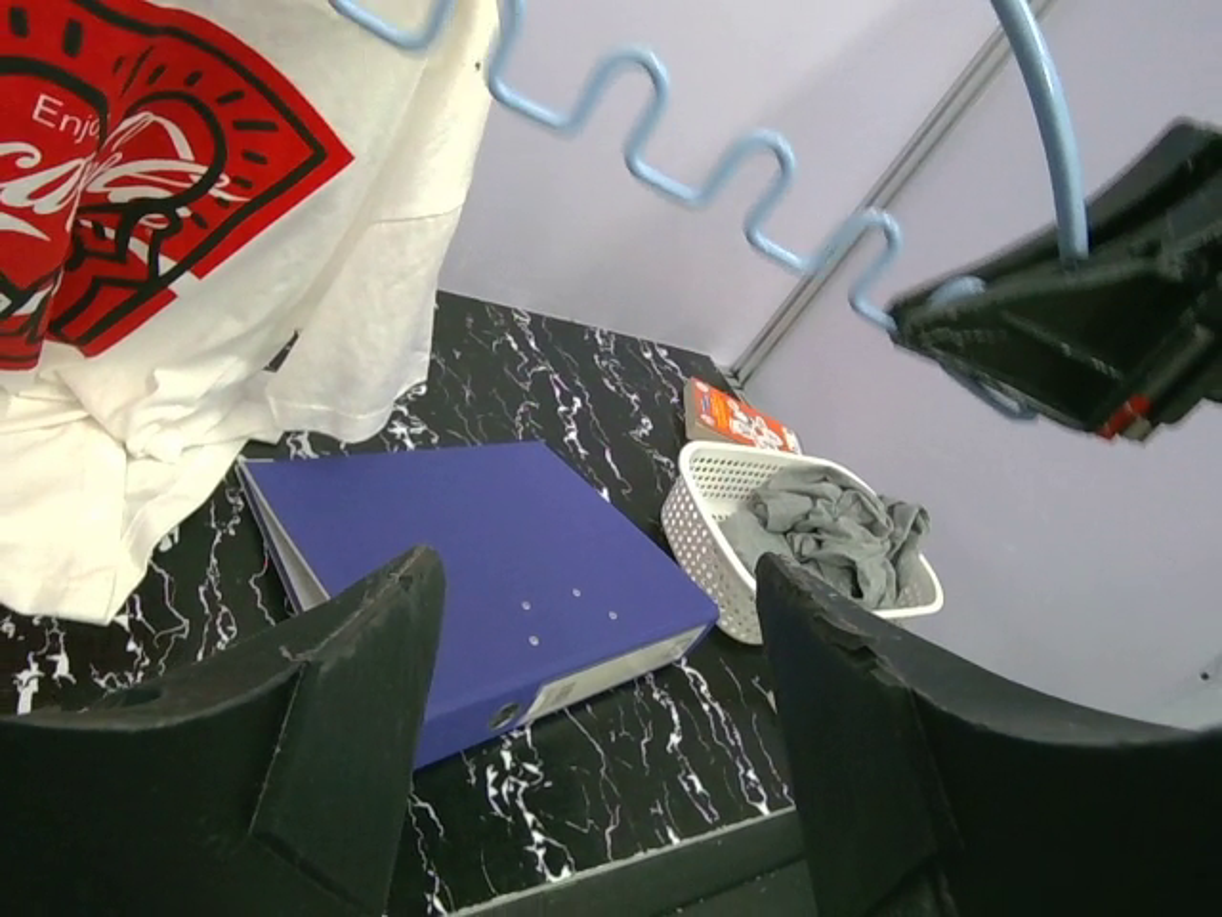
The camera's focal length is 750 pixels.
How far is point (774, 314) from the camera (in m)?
1.256
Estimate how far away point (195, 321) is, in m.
0.510
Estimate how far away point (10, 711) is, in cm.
40.7
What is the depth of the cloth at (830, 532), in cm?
89.9
